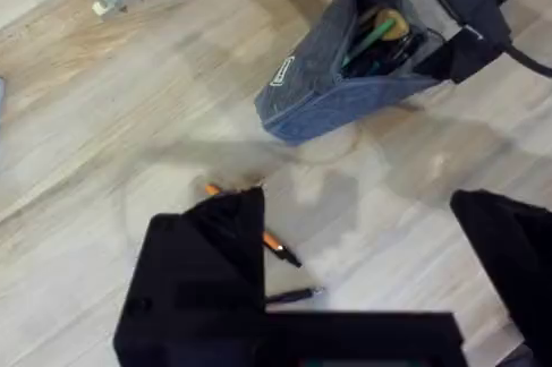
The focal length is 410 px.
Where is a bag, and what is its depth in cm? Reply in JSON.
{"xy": [310, 101], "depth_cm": 41.6}
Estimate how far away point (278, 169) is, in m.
0.499
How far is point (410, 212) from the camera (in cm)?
51.2
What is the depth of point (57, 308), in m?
0.466
